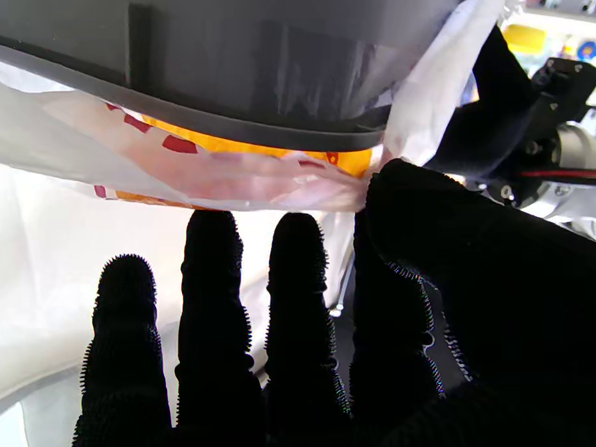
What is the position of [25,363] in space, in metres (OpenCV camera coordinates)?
(-0.332, 0.171, 0.461)

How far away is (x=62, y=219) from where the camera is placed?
42.0 centimetres

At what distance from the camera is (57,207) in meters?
0.41

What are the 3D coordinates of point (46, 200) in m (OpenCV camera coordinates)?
(-0.265, -0.025, 0.399)

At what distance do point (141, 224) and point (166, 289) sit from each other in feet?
0.33

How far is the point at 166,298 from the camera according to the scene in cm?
53.3

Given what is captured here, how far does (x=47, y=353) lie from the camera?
481 millimetres

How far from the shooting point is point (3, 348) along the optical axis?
0.42 m

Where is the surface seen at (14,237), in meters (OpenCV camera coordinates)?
(-0.288, 0.014, 0.385)

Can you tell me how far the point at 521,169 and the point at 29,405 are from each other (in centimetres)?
65.3

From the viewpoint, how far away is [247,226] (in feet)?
2.12

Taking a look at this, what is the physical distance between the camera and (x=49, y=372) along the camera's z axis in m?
0.50

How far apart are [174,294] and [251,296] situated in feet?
0.62

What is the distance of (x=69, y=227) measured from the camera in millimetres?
430

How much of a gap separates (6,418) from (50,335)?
0.14 m

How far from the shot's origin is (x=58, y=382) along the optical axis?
0.52m

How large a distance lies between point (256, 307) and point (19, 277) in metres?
0.40

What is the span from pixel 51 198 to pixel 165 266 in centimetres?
17.1
